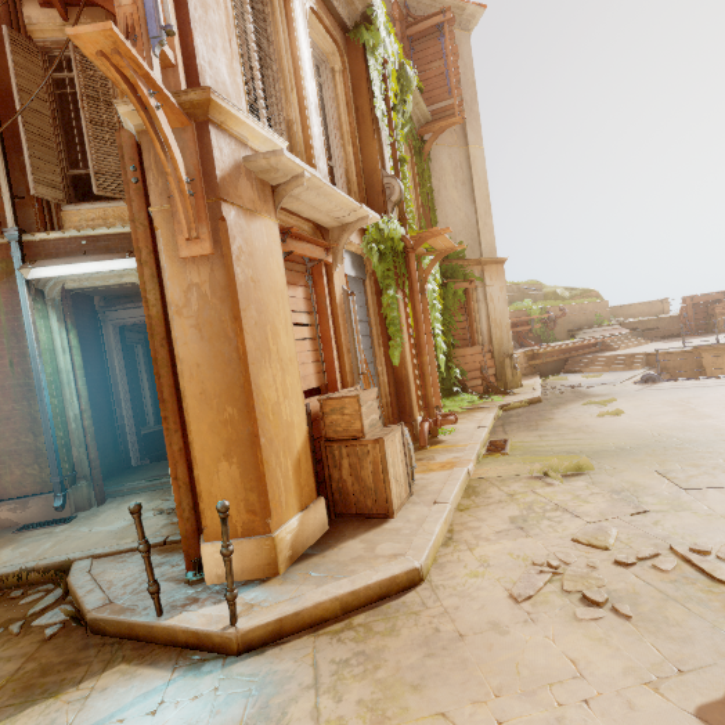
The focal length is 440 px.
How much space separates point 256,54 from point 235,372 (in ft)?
16.0

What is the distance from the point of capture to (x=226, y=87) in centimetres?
469

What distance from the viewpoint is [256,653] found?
337cm

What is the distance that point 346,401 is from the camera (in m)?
5.45

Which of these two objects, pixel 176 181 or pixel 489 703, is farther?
pixel 176 181

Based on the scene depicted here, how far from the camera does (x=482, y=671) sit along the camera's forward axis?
287 centimetres

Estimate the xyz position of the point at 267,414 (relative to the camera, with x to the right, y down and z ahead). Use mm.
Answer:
(-953, 528, 4458)

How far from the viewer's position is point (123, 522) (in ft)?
21.3

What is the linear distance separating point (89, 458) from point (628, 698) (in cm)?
793

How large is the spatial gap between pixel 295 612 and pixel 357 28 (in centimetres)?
1013

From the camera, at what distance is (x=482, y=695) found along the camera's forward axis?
8.78 ft

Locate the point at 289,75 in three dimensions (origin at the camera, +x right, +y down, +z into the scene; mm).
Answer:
(-1112, -4401, 6897)

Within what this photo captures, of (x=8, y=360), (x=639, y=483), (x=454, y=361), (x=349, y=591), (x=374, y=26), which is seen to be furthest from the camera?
(x=454, y=361)

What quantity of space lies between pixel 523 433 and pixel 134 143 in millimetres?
8299

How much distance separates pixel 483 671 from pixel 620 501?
3.26m

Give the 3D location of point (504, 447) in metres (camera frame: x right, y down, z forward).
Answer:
(2.67, 1.61, 8.27)

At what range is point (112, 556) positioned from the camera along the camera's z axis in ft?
17.4

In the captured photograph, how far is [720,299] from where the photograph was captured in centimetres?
2358

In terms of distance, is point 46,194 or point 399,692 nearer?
point 399,692

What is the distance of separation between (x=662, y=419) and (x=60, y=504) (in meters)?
11.0

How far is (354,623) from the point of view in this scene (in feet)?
11.7

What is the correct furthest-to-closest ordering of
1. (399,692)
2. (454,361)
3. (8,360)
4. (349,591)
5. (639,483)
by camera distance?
(454,361)
(8,360)
(639,483)
(349,591)
(399,692)

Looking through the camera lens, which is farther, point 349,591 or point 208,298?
point 208,298
